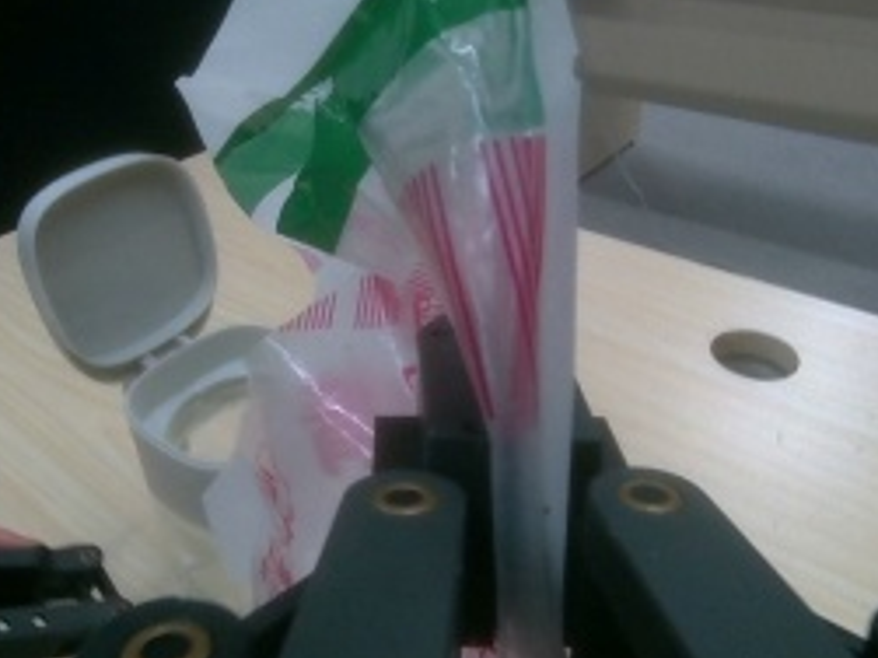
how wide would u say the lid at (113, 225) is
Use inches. Around 2.9 inches across.
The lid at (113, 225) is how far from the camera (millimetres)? It's about 283 millimetres away.
